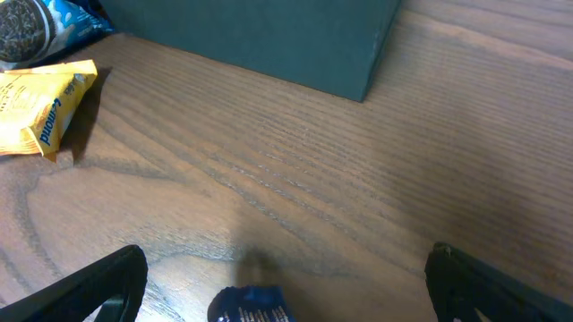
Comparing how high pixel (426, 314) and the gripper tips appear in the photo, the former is lower.
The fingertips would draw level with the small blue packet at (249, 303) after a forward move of 1.1 cm.
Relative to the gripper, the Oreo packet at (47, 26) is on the left.
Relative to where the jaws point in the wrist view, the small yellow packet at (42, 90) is 3.7 cm up.
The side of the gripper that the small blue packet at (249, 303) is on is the left.
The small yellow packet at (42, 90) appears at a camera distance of 17.6 cm.
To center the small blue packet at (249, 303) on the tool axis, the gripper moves 1.4 cm left and 3.1 cm down.
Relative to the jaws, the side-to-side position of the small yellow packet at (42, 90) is 14.8 cm left.
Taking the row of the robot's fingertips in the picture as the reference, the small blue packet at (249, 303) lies below it.
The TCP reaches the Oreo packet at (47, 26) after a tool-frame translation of 16.7 cm left, 7.3 cm up and 14.9 cm forward.
